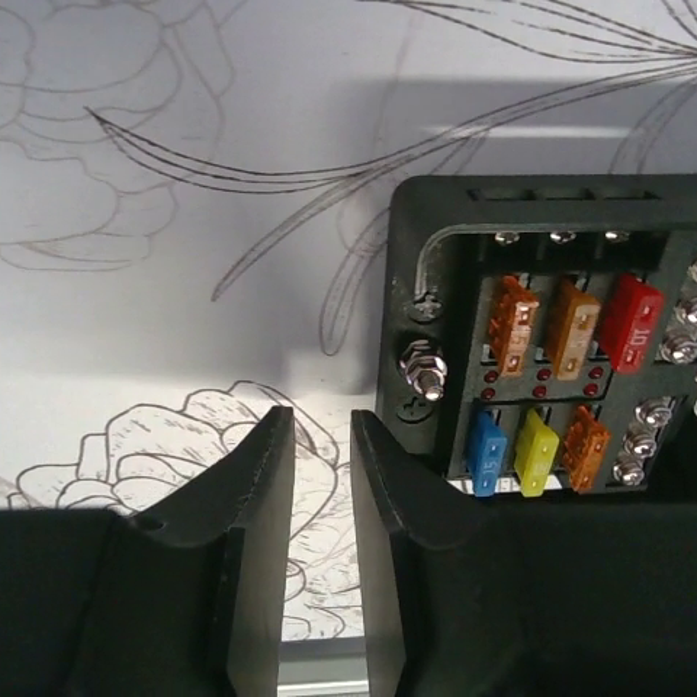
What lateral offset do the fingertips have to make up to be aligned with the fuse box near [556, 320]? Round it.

Right by 6 centimetres.

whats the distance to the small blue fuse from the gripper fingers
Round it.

5 centimetres.

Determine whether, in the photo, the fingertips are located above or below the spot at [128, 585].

Above.

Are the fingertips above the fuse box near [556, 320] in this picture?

No.

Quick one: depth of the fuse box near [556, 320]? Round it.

13 centimetres.

